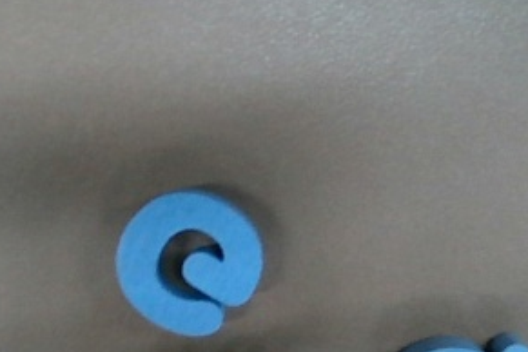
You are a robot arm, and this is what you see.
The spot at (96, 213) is 0.000 metres above the table.
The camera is 0.156 metres above the table.
